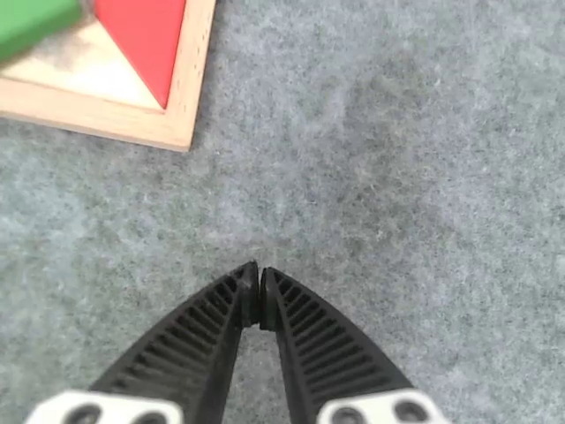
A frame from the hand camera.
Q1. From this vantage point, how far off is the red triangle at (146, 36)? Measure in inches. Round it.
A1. The camera is 5 inches from the red triangle at (146, 36).

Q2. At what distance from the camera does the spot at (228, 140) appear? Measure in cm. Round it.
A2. Depth: 14 centimeters.

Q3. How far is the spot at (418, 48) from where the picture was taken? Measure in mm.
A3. The spot at (418, 48) sits about 166 millimeters away.

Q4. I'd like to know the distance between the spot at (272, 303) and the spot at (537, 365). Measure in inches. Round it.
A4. Just about 5 inches.

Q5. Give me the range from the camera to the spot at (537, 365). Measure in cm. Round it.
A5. The depth is 17 centimeters.

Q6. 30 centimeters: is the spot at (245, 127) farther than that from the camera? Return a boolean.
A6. false

